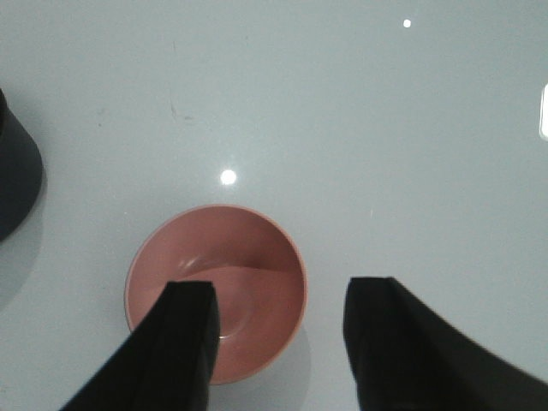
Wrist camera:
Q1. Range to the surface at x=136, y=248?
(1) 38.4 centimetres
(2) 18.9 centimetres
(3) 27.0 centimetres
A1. 1

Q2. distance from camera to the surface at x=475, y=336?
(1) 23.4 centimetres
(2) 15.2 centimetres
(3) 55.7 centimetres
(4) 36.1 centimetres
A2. 4

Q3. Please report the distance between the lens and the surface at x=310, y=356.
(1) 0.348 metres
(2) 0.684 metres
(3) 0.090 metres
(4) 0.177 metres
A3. 1

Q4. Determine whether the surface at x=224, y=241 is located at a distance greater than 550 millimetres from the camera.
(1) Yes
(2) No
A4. 2

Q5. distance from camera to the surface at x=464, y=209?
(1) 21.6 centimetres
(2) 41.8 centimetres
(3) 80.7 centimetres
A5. 2

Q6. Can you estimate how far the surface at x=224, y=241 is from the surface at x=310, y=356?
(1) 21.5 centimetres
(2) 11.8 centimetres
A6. 2

